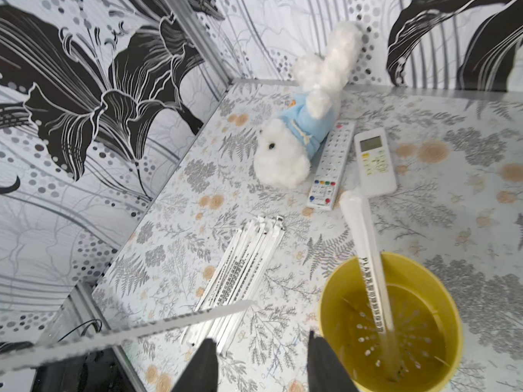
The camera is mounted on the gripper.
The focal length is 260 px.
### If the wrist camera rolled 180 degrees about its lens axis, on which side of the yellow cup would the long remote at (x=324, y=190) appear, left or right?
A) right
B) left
A) right

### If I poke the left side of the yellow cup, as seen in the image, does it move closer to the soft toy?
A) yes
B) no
B) no

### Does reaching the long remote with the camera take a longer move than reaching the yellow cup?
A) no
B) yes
B) yes

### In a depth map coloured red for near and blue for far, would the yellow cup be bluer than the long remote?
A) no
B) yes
A) no

